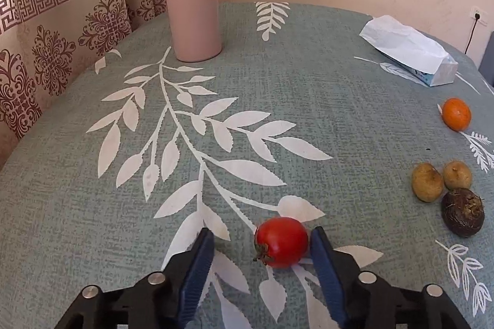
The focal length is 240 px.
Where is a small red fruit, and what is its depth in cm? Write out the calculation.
Pixel: (282, 242)
Edge pixels: (281, 216), (281, 268)
Apparent size = 268 - 216 = 52 px
Real size ≈ 2.6 cm
Distance = focal length · real size / apparent size = 240 · 2.6 / 52 = 12.0 cm
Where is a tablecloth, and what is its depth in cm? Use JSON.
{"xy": [303, 92], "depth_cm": 22.0}
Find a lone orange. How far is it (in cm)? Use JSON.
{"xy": [456, 114], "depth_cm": 18.9}
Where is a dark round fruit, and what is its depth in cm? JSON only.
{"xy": [462, 213], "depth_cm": 12.1}
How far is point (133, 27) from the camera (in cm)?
41.0
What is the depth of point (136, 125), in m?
0.183
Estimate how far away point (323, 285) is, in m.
0.090
